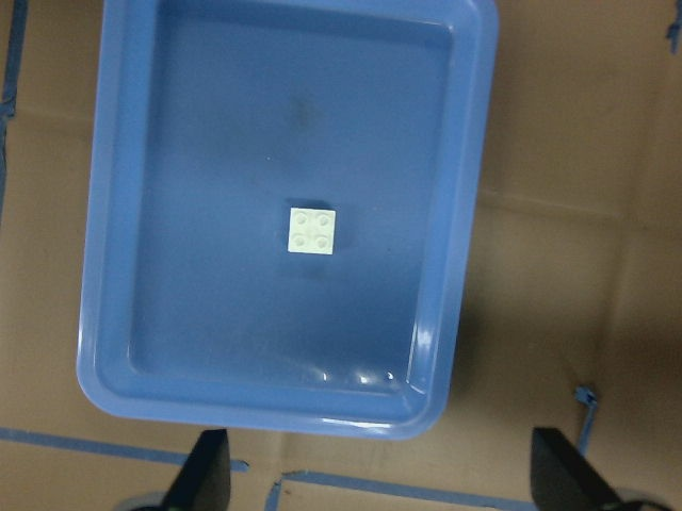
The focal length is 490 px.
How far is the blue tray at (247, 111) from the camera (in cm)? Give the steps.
Actual size ≈ 27.6 cm
Edge pixels: (91, 192), (471, 222)
Size in the image = √((471 - 91)² + (222 - 192)²) = 381 px
Depth = focal length × actual size / size in the image = 490 × 27.6 / 381 = 35.5 cm
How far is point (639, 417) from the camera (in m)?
0.429
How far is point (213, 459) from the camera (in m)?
0.129
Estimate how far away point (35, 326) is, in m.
0.387
